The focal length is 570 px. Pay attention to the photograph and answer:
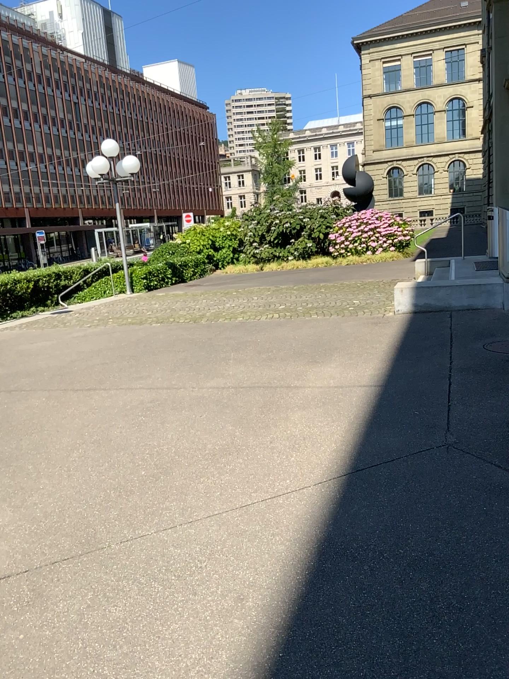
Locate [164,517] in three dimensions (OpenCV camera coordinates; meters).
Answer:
(-0.48, 1.01, 3.08)

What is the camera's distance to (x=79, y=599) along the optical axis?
2465 mm

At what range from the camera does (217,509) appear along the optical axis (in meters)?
3.13

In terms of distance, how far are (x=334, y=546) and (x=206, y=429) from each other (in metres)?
1.90

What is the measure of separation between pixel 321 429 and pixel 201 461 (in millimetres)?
943

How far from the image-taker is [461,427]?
12.9 ft

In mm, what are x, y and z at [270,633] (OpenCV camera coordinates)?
(65, 1152, 2160)

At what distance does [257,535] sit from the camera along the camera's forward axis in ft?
9.30

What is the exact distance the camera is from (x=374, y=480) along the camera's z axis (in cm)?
329

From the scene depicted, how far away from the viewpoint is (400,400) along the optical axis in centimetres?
463

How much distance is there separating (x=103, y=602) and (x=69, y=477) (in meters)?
1.41

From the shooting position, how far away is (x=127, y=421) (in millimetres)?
4770

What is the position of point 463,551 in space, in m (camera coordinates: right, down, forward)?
(0.94, 0.98, 2.53)

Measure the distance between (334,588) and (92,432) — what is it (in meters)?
2.75

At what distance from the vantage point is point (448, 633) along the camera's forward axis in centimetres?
207

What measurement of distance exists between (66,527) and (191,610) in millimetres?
1043

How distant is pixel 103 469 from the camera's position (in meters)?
3.78

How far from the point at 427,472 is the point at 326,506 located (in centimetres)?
69
